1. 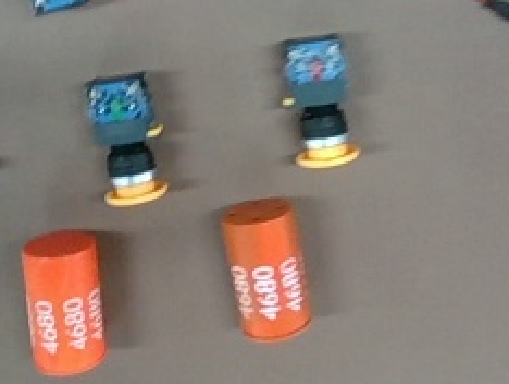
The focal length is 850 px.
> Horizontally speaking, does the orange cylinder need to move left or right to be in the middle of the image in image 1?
right
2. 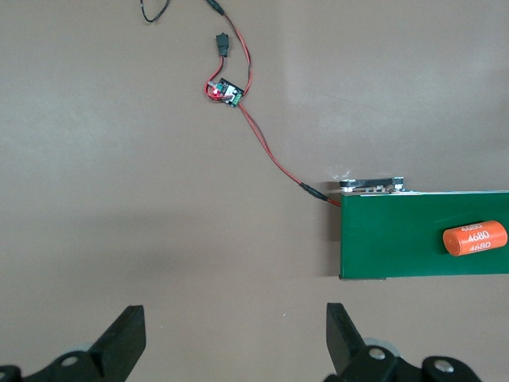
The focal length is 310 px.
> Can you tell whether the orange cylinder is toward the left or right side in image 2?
right
